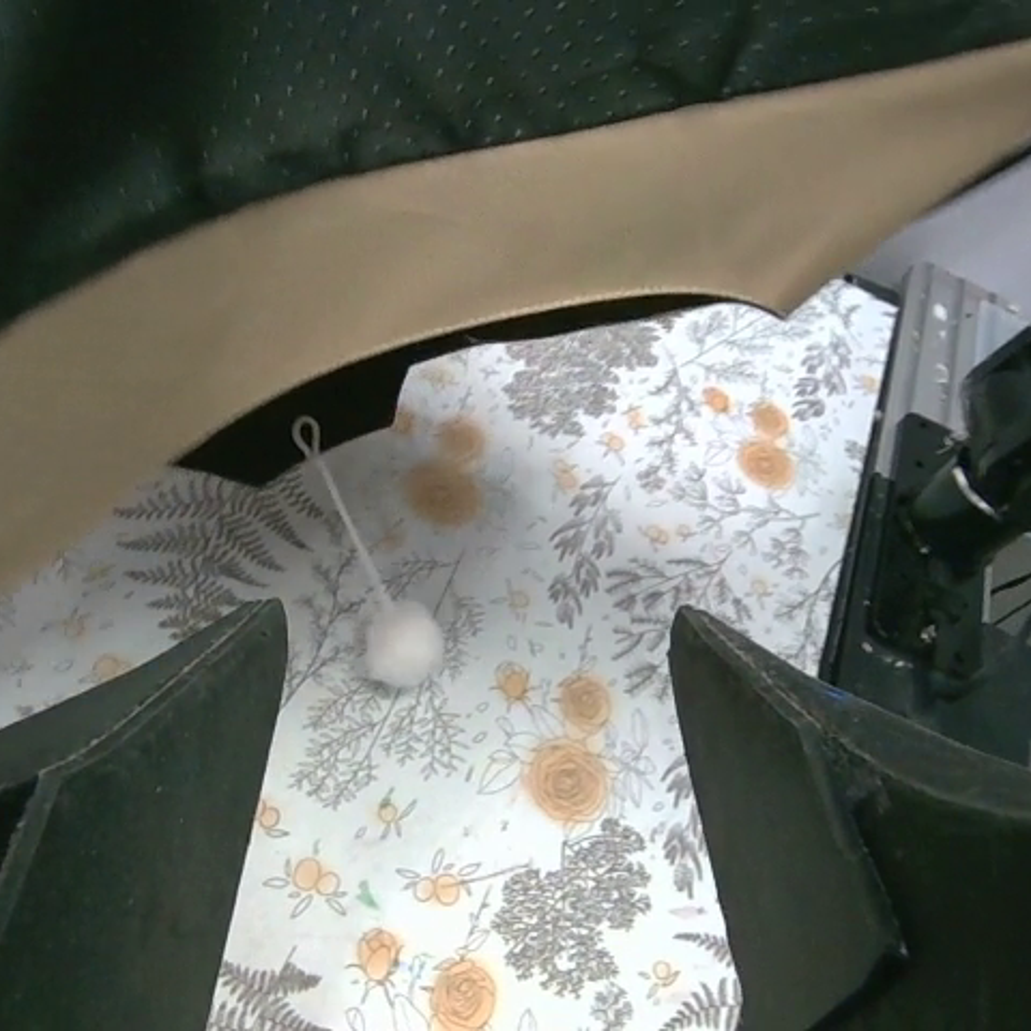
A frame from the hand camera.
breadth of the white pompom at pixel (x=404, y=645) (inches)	1.5
